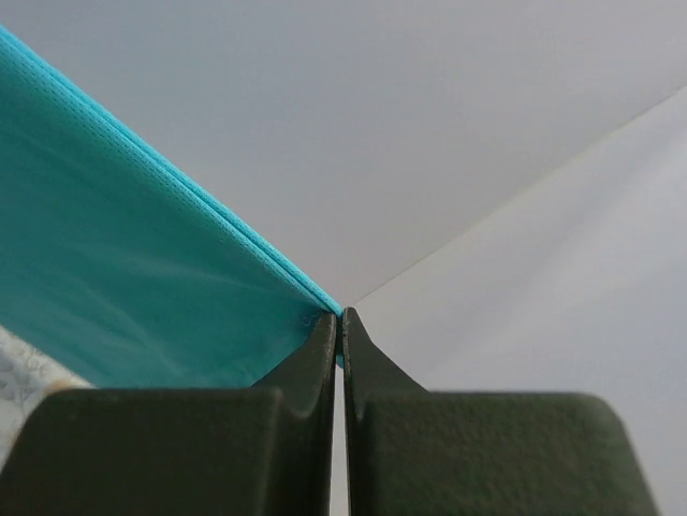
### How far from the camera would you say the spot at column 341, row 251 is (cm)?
It's roughly 71.4 cm from the lens.

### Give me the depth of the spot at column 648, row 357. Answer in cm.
Somewhere near 37.4 cm.

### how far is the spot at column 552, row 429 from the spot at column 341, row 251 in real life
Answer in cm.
Looks like 68.4 cm.

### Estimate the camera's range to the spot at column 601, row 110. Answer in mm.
Depth: 579 mm.

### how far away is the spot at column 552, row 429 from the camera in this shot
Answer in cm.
Around 3.2 cm.

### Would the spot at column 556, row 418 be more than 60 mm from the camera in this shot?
nope

